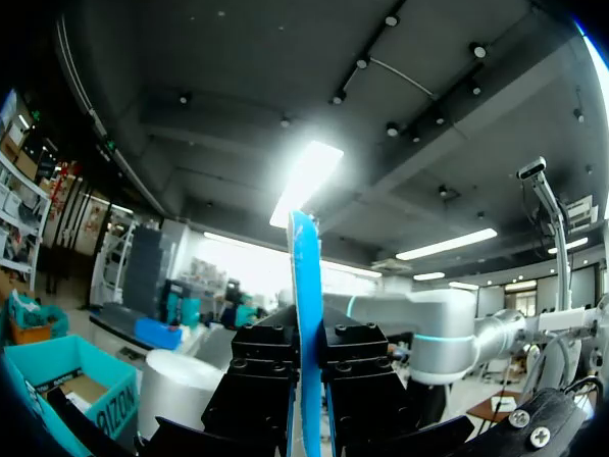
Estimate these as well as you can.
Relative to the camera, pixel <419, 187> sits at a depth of 2.59 m.
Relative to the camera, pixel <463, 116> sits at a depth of 1.18 m.
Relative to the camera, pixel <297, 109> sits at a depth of 1.95 m.
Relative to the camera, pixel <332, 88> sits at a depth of 1.65 m.
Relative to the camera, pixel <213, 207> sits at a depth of 4.50 m.
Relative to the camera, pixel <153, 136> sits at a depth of 2.59 m.
